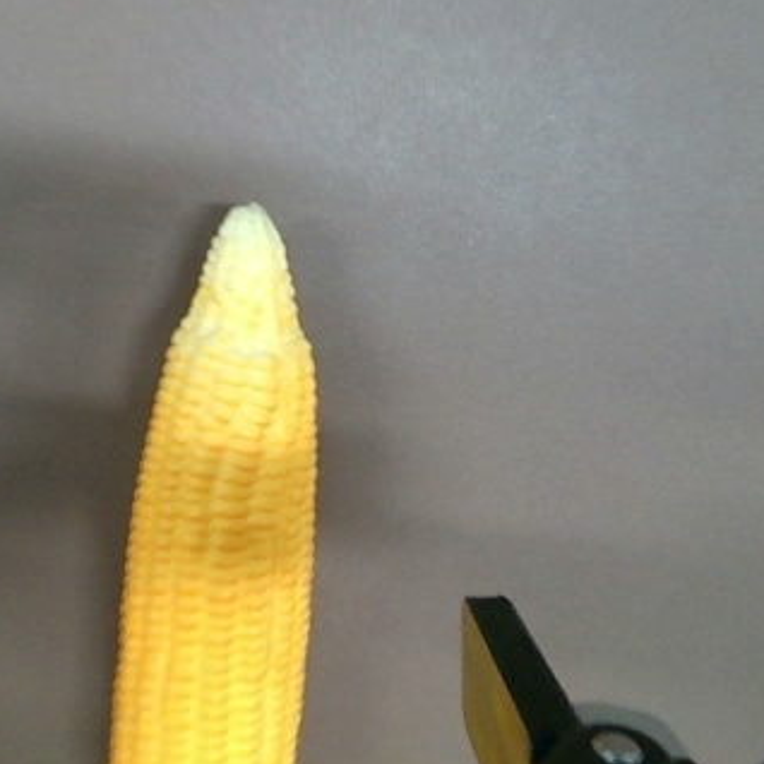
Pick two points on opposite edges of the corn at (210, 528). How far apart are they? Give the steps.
Real size ≈ 4.1 cm
Opposite edges: (133, 521), (312, 538)
Size in pixels = √((312 − 133)² + (538 − 521)²) = 180 px
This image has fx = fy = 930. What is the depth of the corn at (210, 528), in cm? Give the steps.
Depth = focal length × real size / size in pixels = 930 × 4.1 / 180 = 21.2 cm
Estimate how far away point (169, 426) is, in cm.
21.0
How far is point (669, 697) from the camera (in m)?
0.26
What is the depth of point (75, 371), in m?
0.24
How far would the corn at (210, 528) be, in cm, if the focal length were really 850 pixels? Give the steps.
Depth = focal length × real size / size in pixels = 850 × 4.1 / 180 = 19.4 cm
